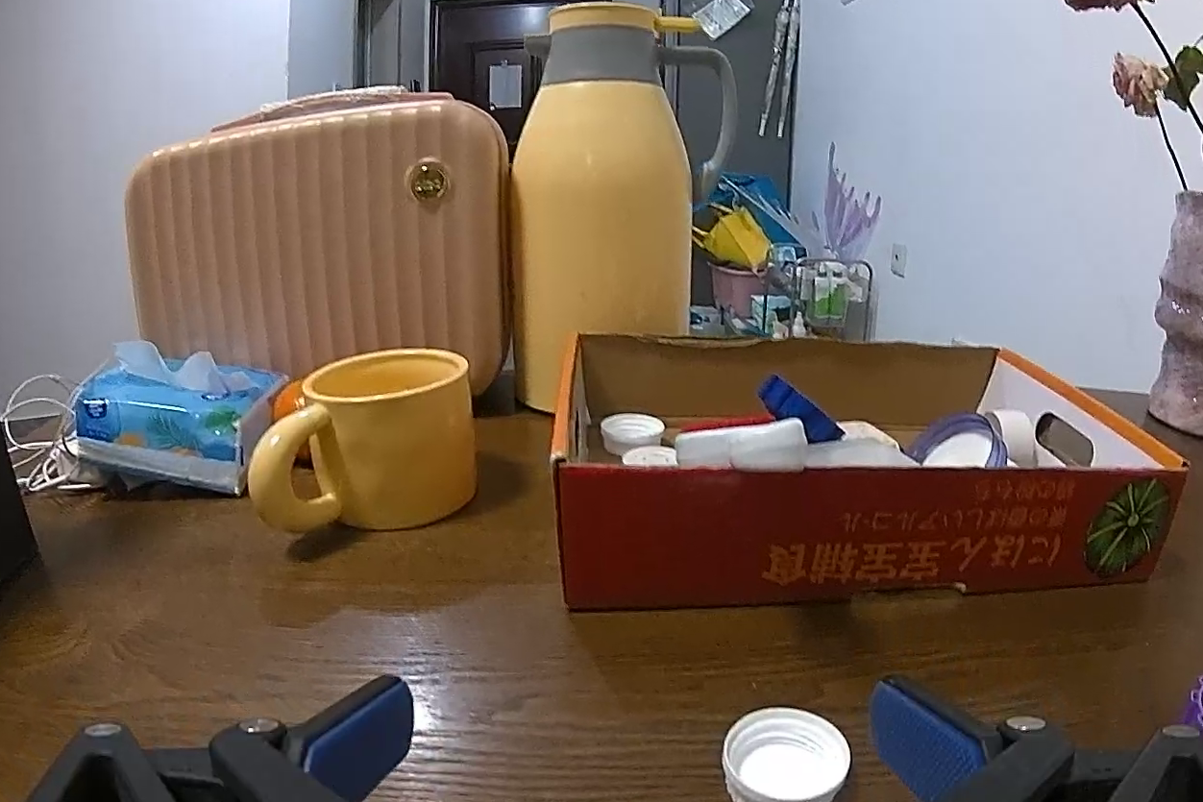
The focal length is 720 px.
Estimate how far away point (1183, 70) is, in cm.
38.4
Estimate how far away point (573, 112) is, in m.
0.450
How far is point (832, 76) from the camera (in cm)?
219.5
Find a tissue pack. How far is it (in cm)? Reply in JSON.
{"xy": [153, 417], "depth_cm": 37.3}
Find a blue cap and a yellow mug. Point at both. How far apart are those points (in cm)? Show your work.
Blue cap: pixel (782, 400), depth ~ 38.1 cm
Yellow mug: pixel (387, 422), depth ~ 34.7 cm
Offset across the image ~ 20.5 cm
Depth offset = 38.1 - 34.7 = 3.4 cm
Distance = sqrt(offset across the image**2 + depth offset**2) = sqrt(20.5**2 + 3.4**2) = 20.8 cm
